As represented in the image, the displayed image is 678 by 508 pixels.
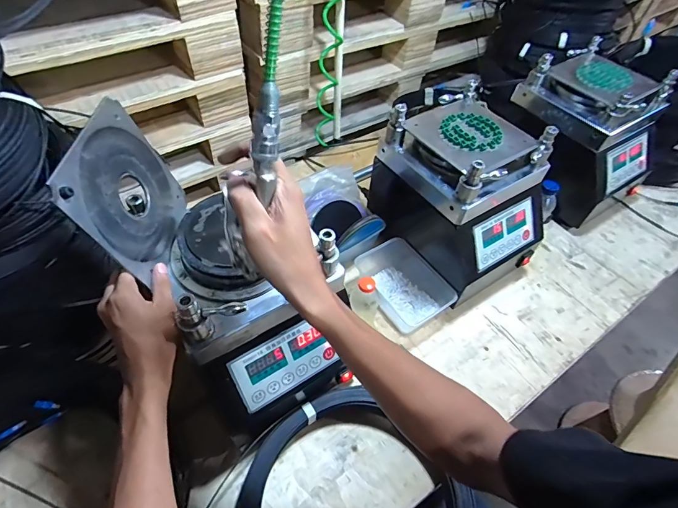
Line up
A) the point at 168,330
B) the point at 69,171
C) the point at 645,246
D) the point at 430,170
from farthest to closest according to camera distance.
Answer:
the point at 645,246
the point at 430,170
the point at 168,330
the point at 69,171

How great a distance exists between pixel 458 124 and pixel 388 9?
2.033ft

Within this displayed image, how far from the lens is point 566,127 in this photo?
846 millimetres

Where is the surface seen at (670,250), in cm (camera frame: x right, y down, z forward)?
(76.7, -0.8, 90.6)

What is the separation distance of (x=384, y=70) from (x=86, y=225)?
1123 mm

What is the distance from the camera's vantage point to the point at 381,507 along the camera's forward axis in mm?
544

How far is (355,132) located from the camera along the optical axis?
1264mm

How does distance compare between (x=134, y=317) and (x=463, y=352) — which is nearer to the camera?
(x=134, y=317)

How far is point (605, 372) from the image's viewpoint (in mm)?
1561

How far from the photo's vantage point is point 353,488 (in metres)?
0.556

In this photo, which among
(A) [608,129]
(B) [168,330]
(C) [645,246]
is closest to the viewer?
(B) [168,330]

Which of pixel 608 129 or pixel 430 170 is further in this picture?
pixel 608 129

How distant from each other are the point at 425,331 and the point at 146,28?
780mm

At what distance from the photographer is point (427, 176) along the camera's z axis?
2.124 ft

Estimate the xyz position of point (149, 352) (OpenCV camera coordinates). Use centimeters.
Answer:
(-19.4, 10.1, 38.6)

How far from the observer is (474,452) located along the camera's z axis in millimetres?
367

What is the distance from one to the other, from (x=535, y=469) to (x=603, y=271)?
70.3 cm

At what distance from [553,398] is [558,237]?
92.9cm

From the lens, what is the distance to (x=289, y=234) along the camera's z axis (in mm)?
316

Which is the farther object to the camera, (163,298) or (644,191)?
(644,191)

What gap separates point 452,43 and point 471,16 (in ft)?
0.376

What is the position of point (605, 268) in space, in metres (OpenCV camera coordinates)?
(0.583, 0.032, 0.853)

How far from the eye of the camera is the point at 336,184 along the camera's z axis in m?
0.790
